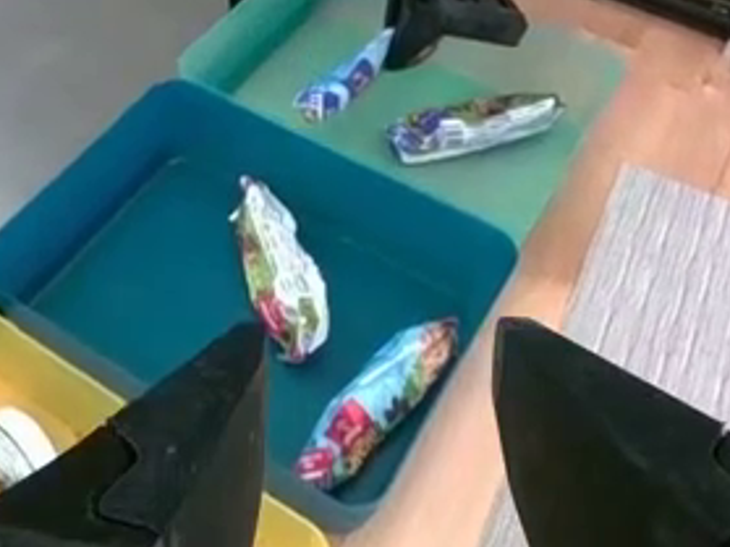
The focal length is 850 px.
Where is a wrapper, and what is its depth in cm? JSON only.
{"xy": [283, 278], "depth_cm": 50.4}
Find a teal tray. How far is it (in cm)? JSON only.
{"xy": [307, 17], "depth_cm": 68.6}
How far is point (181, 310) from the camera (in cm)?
52.2
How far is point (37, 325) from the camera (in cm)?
44.4
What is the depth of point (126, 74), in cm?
192.2
